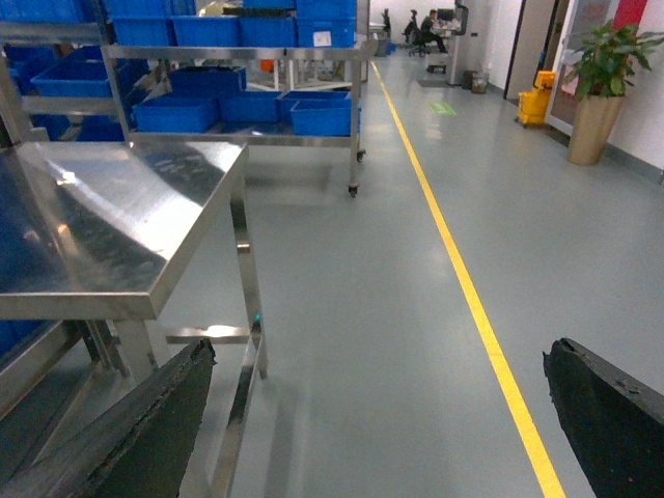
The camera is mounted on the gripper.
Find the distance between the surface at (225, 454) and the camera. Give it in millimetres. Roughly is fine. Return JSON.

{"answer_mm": 952}

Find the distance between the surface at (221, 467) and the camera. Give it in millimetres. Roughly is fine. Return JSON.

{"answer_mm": 925}

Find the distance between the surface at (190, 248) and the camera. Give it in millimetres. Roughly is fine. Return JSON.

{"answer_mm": 601}

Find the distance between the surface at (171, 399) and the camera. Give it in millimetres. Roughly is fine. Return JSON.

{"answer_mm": 79}

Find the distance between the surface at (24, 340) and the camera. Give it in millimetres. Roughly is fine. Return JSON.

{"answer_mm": 1167}

